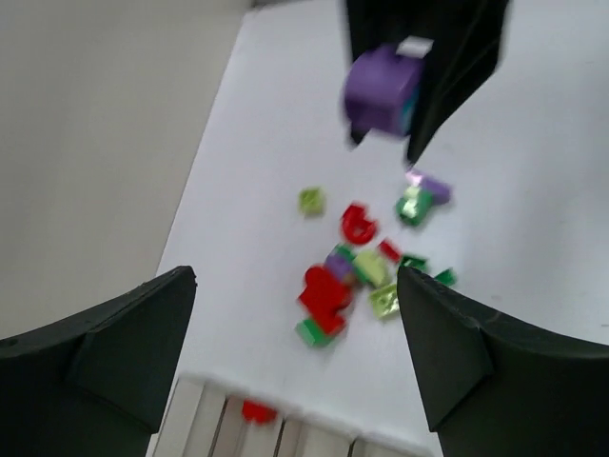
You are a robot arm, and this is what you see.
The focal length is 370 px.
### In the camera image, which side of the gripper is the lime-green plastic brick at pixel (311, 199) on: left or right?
right

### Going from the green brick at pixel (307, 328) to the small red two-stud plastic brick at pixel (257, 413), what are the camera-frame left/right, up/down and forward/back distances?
left by 6 cm, down by 10 cm, back by 0 cm

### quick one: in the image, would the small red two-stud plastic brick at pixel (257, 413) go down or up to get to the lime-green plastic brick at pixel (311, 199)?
up

